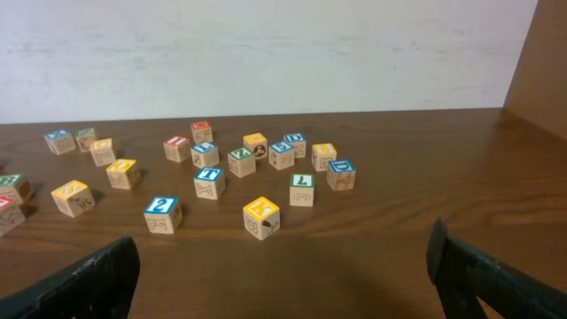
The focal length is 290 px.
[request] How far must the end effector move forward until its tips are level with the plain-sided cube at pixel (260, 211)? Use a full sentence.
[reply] The axial distance from the jaws to the plain-sided cube at pixel (260, 211) is 18.9 cm.
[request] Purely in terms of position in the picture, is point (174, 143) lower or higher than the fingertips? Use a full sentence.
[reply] Point (174, 143) is higher in the picture.
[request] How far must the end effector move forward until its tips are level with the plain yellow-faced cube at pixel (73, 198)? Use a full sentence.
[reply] The axial distance from the jaws to the plain yellow-faced cube at pixel (73, 198) is 21.7 cm.
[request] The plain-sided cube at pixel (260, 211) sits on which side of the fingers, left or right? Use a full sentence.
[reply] Relative to my fingers, the plain-sided cube at pixel (260, 211) is on my left.
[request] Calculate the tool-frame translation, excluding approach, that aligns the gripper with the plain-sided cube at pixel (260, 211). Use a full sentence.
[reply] To line the gripper up with the plain-sided cube at pixel (260, 211) in its own frame, it should move 2.3 cm left and 11.2 cm down.
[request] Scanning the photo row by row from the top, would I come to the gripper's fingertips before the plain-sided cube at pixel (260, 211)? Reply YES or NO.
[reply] NO.
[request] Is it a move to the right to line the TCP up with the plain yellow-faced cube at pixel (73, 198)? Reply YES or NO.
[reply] NO
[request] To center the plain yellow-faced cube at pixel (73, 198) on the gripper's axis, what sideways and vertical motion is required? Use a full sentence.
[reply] The alignment correction needed for the plain yellow-faced cube at pixel (73, 198) in the gripper frame is 25.0 cm left and 11.5 cm down.
